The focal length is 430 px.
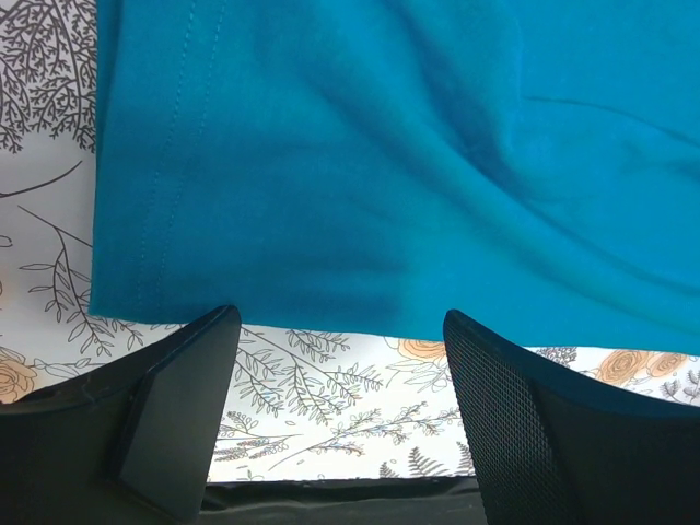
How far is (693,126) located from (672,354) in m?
0.166

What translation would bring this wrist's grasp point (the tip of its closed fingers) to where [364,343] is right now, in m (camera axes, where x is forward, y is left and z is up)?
(0.039, -0.012, -0.016)

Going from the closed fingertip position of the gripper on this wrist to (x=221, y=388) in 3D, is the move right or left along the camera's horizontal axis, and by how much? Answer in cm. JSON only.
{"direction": "left", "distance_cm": 3.6}

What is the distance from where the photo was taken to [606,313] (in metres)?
0.218

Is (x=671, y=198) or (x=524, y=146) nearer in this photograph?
(x=524, y=146)

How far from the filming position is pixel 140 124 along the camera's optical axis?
116 mm

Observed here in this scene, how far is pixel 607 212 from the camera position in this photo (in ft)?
0.595

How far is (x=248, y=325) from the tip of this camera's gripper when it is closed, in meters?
0.038

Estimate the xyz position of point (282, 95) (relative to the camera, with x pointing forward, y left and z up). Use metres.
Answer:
(0.122, 0.017, 0.049)

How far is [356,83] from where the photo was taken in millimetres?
124

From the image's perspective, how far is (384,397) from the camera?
0.212 metres

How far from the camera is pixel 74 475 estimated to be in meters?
0.062

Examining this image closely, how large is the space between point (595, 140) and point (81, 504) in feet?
0.604

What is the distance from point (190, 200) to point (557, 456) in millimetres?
114

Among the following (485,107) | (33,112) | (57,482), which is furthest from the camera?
(485,107)

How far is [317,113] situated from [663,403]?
0.107m

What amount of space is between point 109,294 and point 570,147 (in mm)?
168

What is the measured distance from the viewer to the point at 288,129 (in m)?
0.127

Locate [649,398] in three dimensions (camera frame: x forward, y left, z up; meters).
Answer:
(0.073, -0.053, -0.023)

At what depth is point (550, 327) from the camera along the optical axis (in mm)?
214

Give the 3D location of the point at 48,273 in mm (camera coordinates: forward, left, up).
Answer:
(133, 92, -2)

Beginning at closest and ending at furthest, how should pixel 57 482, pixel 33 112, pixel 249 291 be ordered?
pixel 57 482 → pixel 33 112 → pixel 249 291

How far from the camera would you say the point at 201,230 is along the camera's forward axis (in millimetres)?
137

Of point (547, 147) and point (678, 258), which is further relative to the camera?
point (678, 258)

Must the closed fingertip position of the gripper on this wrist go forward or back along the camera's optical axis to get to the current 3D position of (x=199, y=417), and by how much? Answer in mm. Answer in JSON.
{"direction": "back", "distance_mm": 37}

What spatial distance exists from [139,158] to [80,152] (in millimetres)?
15
